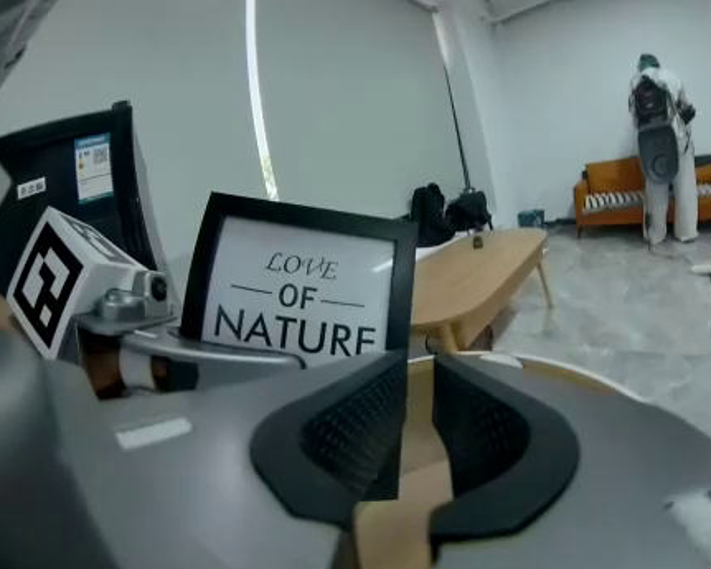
Comparing the point at (299, 162) with the point at (426, 71), the object at greater depth is the point at (426, 71).
The distance between the lens and the point at (398, 251) is 17.2 centimeters.
The range from the camera to the point at (469, 246) is 113.0 centimeters.
Of the point at (314, 75) and the point at (441, 149), the camera is closer to the point at (314, 75).
From where the picture was taken, the point at (269, 108) is about 105.9 centimeters away.
